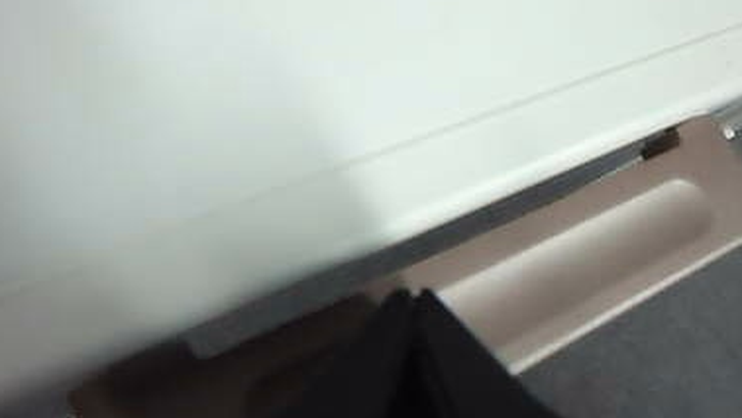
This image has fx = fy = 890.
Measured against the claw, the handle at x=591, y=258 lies right.
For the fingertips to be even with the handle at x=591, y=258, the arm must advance 0.046 m.
